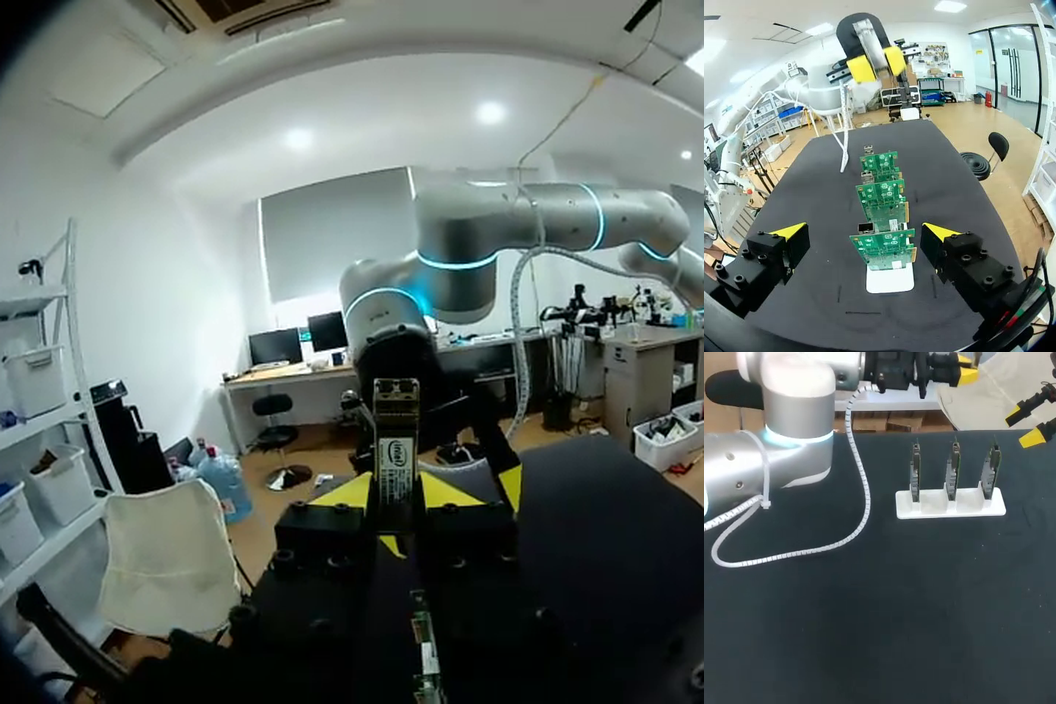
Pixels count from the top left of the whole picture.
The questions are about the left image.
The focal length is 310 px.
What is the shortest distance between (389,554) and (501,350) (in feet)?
8.396

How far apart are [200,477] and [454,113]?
10.143 feet

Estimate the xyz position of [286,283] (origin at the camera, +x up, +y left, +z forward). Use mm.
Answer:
(725, 709, 3211)

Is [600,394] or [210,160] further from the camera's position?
[210,160]

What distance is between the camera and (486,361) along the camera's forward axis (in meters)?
2.613

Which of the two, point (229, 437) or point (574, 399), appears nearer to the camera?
point (574, 399)

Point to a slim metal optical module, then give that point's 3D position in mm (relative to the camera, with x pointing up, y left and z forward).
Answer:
(395, 442), at (-31, -14, 102)

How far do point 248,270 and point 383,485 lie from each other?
3.500 m

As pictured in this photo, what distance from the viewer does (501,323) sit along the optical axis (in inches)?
105.41

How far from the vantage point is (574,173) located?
207.0cm

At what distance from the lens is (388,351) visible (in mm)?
263

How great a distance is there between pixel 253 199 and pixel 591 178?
11.815ft

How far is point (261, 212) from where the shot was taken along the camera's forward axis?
123.47 inches

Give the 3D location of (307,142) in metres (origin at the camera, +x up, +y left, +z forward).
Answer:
(1.707, 0.426, 2.103)

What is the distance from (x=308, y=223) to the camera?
304.3cm

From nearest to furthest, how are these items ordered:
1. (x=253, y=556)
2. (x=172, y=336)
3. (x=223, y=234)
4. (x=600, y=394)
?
1. (x=253, y=556)
2. (x=600, y=394)
3. (x=172, y=336)
4. (x=223, y=234)

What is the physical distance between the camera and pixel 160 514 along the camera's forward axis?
33.44 inches

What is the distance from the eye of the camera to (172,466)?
1604 millimetres
